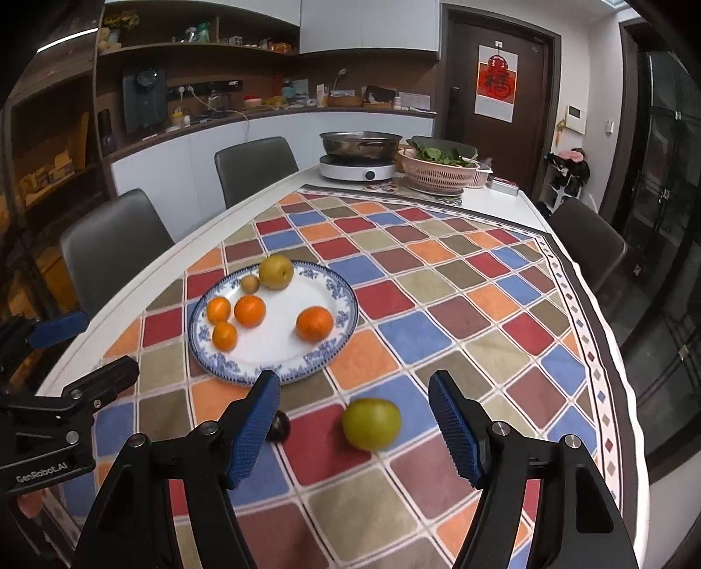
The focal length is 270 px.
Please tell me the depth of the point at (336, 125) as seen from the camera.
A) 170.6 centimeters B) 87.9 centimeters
A
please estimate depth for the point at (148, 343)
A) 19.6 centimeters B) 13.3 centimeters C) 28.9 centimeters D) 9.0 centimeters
C
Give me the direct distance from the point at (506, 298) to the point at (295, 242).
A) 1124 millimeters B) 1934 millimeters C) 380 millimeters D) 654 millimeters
C
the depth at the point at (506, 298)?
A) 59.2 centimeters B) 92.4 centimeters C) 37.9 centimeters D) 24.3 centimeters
C
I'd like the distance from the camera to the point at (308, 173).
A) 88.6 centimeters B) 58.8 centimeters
A
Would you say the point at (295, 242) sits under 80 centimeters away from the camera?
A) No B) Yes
B
